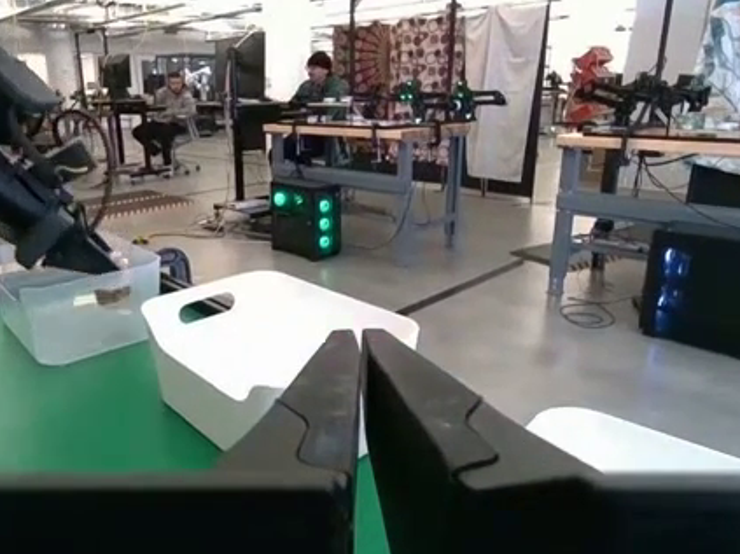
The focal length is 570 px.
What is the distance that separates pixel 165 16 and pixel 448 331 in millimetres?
3888

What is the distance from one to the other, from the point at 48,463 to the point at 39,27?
17.133ft

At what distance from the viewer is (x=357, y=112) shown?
3.677 metres

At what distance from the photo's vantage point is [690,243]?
278.4cm

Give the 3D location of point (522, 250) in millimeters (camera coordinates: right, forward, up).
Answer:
(1000, 3981, 180)

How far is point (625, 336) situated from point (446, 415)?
9.556ft

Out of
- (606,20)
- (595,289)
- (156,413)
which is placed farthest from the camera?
(606,20)

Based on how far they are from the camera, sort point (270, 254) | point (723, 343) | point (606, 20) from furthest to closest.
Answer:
point (606, 20) → point (270, 254) → point (723, 343)

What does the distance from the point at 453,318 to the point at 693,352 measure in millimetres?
1000

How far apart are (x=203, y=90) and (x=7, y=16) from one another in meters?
1.685

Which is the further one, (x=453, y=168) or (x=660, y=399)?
(x=453, y=168)

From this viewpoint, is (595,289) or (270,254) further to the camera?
(270,254)

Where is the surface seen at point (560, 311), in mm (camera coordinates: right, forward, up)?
(941, 3012, -172)

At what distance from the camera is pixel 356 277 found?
132.57 inches

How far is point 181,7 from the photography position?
476.1 centimetres

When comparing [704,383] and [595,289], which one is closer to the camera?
[704,383]

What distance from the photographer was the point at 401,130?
10.481ft

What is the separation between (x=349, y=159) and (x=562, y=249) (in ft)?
4.719

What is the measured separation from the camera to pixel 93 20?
4.523m

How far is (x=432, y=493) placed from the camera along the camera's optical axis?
0.229 ft

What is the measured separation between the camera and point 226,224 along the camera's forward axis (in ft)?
13.636

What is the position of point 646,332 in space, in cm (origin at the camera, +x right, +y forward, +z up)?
(129.7, 290.1, -26.3)

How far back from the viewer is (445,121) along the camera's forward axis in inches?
137.27
